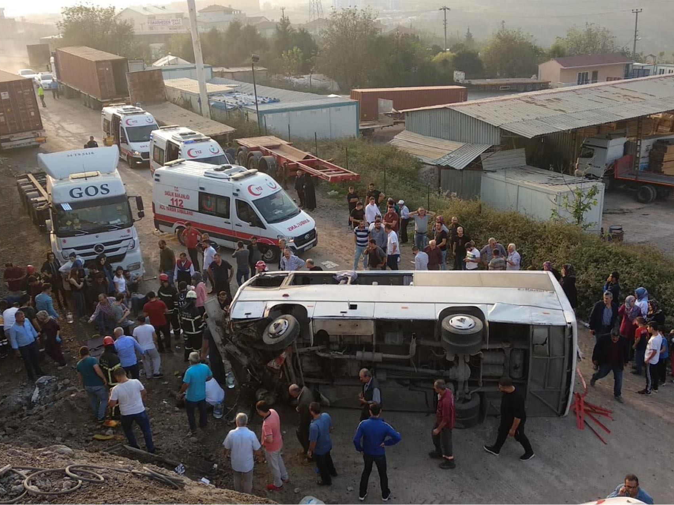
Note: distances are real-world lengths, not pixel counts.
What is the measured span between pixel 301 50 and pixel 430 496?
236ft

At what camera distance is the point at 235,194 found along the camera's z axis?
1530 centimetres

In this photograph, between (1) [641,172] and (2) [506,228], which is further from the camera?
(1) [641,172]

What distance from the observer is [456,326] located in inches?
329

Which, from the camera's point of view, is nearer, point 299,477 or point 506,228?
point 299,477

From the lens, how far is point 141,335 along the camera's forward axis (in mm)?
9977

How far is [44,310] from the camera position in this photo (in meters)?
11.0

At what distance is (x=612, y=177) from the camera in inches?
1122

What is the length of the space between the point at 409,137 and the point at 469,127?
11.8 ft

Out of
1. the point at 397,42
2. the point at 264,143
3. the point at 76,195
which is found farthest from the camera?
the point at 397,42

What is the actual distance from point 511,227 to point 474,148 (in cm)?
1075

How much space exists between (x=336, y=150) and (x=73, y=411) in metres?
19.2

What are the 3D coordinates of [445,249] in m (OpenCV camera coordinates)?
(2.54, -0.06, 14.22)

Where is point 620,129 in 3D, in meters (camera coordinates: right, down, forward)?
(13.67, -5.91, 29.30)

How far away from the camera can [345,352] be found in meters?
9.19

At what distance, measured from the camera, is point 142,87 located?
33601mm

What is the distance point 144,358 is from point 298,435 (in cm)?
345

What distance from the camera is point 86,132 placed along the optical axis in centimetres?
3172

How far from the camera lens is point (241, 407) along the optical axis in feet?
31.7

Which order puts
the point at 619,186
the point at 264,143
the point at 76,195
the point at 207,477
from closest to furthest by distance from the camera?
the point at 207,477, the point at 76,195, the point at 264,143, the point at 619,186

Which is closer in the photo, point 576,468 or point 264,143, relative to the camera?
point 576,468

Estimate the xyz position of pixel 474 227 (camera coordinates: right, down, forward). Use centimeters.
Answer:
(373, -68, 1652)

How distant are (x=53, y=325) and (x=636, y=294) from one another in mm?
10363
